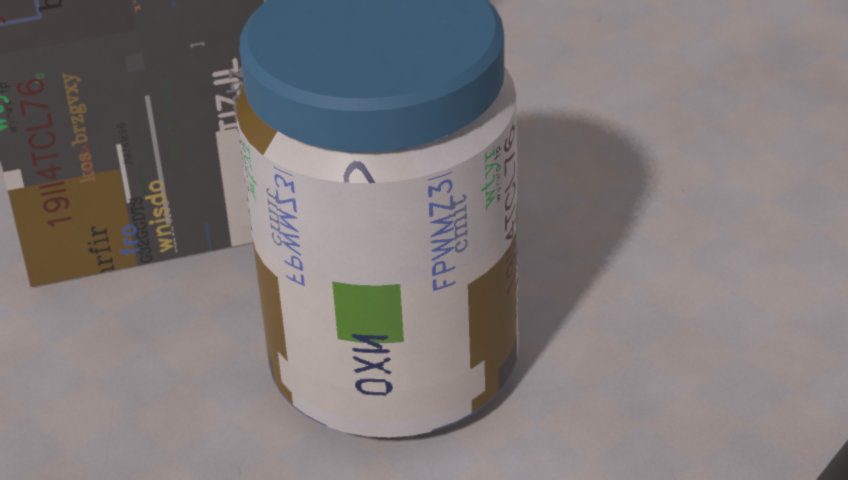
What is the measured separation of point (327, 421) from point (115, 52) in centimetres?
11.4

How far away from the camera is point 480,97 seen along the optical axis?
40.2 centimetres

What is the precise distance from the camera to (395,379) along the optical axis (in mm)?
437

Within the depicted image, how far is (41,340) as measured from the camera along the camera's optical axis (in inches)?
19.40

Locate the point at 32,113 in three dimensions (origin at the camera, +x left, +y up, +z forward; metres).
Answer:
(0.106, 0.034, 0.475)

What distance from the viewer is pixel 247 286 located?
507 mm

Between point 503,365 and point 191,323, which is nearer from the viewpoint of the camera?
point 503,365

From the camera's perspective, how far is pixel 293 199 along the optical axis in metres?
0.409

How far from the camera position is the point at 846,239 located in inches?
20.20

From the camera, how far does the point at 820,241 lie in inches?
20.19

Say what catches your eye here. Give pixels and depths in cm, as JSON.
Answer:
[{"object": "jar", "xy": [382, 207], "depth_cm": 40.3}]

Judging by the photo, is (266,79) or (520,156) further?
(520,156)

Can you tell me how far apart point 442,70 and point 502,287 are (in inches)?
2.69

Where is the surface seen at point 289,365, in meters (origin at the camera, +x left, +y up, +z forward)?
(0.034, -0.032, 0.450)

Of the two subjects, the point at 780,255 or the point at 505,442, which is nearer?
the point at 505,442

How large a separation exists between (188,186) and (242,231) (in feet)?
0.079

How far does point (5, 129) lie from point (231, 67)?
0.207 feet

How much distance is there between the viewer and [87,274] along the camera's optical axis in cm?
51.3
